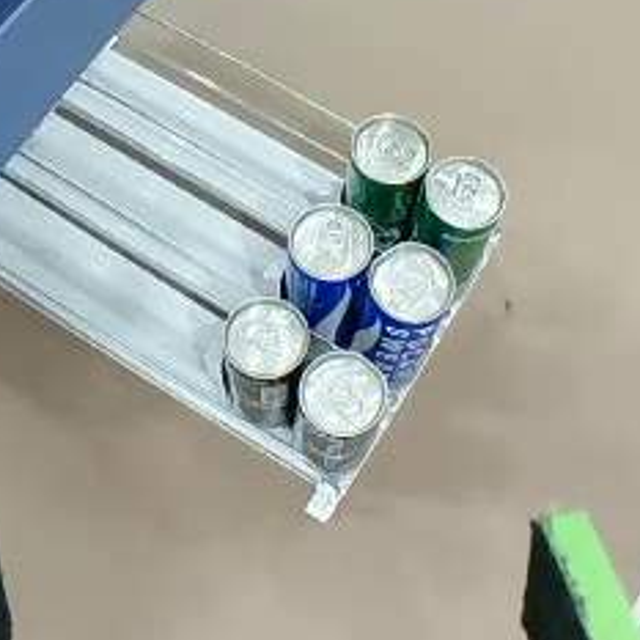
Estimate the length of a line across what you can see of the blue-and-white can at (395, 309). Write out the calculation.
Real size ≈ 4.7 cm
Edges: (366, 295), (437, 330)
Apparent size = sqrt((437 - 366)^2 + (330 - 295)^2) = 79 px
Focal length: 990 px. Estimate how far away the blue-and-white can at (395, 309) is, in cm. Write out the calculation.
Distance = focal length * real size / apparent size = 990 * 4.7 / 79 = 58.9 cm
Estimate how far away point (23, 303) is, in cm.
72.3
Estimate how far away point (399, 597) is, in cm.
63.5
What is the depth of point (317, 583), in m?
0.639
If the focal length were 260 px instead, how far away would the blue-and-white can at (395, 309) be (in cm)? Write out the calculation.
Distance = focal length * real size / apparent size = 260 * 4.7 / 79 = 15.5 cm
